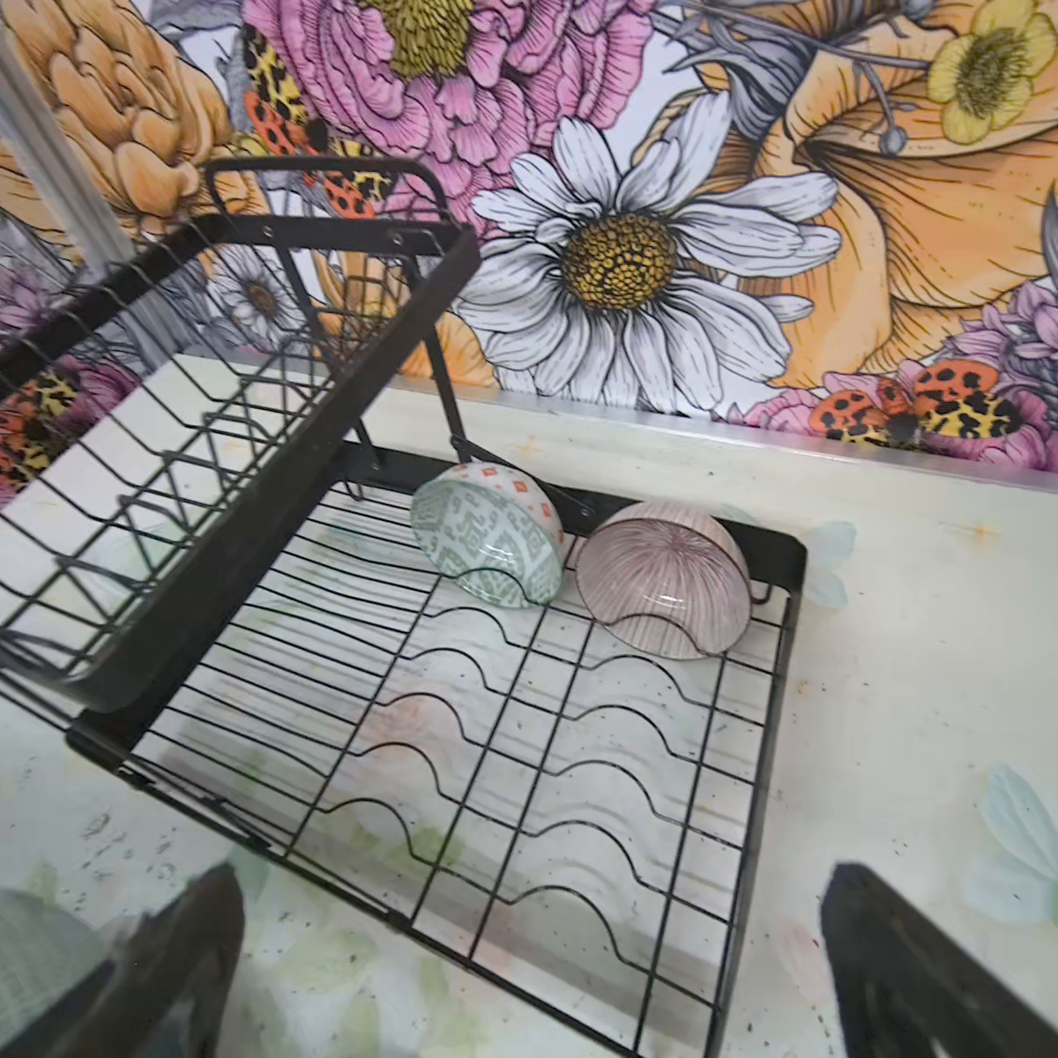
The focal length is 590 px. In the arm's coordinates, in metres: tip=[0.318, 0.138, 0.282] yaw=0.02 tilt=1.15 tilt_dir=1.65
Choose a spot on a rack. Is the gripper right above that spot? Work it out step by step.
Rack: pixel (507, 780)
Going straight down, the gripper lands at: (602, 1014)
Offset right in the image: about -0.052 m
Offset up in the image: about 0.115 m
Image right, in the arm's axes = (cos(yaw), sin(yaw)) = (cos(0.02), sin(0.02)) = (1.000, 0.020)
Image up, in the arm's axes = (-sin(yaw), cos(yaw)) = (-0.020, 1.000)
Move = offset right * image right + offset up * image up = -0.052 * (1.000, 0.020) + 0.115 * (-0.020, 1.000) = (-0.054, 0.114) m
Goal = tip + move = (0.318, 0.138) + (-0.054, 0.114) = (0.264, 0.252) m
Distance to move = sqrt((-0.054)^2 + 0.114^2) = 0.126 m
Lined up (within 0.02 m)? 0.126 >= 0.02, so no
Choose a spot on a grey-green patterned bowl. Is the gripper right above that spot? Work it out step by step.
Grey-green patterned bowl: pixel (483, 541)
Going straight down, the gripper lands at: (602, 1014)
Offset right in the image: about -0.069 m
Offset up in the image: about 0.283 m
Image right, in the arm's axes = (cos(yaw), sin(yaw)) = (cos(0.02), sin(0.02)) = (1.000, 0.020)
Image up, in the arm's axes = (-sin(yaw), cos(yaw)) = (-0.020, 1.000)
Move = offset right * image right + offset up * image up = -0.069 * (1.000, 0.020) + 0.283 * (-0.020, 1.000) = (-0.075, 0.282) m
Goal = tip + move = (0.318, 0.138) + (-0.075, 0.282) = (0.243, 0.420) m
Distance to move = sqrt((-0.075)^2 + 0.282^2) = 0.292 m
Lined up (within 0.02 m)? 0.292 >= 0.02, so no
